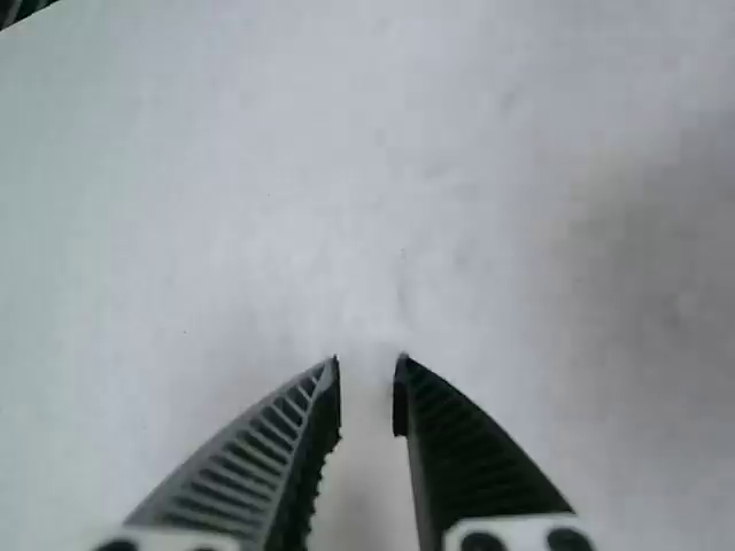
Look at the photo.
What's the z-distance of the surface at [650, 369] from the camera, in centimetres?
About 13.8 centimetres.
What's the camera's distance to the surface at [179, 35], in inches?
About 11.8 inches.
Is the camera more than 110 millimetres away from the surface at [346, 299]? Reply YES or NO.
YES.
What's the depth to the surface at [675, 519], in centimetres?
About 12.3 centimetres.
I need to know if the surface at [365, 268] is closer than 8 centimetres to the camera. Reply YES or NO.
NO.
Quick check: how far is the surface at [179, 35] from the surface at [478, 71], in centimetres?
About 18.9 centimetres.
